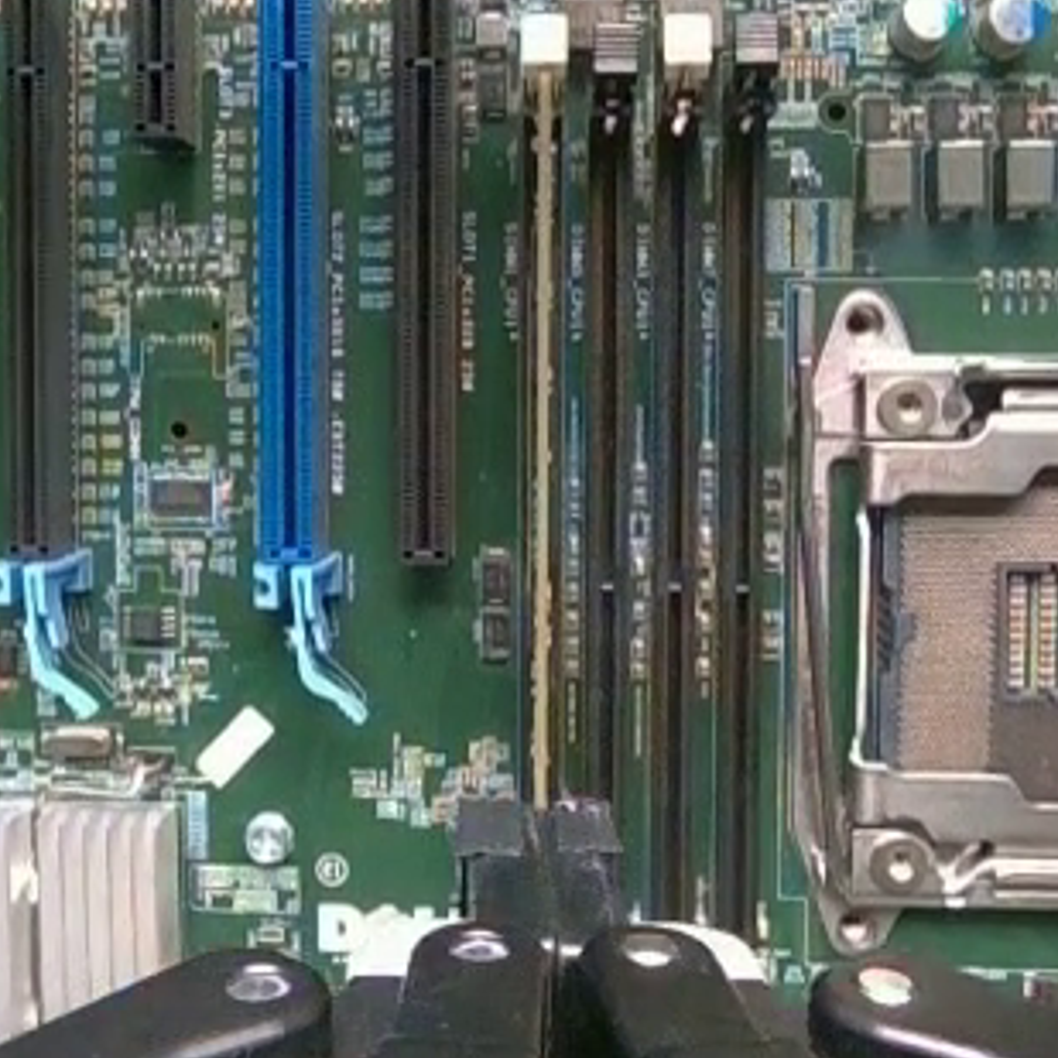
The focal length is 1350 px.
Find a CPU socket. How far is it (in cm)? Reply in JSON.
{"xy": [1052, 552], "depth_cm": 20.6}
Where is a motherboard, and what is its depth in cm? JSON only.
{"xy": [590, 244], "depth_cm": 21.1}
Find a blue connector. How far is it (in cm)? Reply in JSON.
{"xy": [25, 587], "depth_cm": 20.7}
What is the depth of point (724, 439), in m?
0.210
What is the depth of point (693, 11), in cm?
20.1
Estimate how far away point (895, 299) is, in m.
0.209
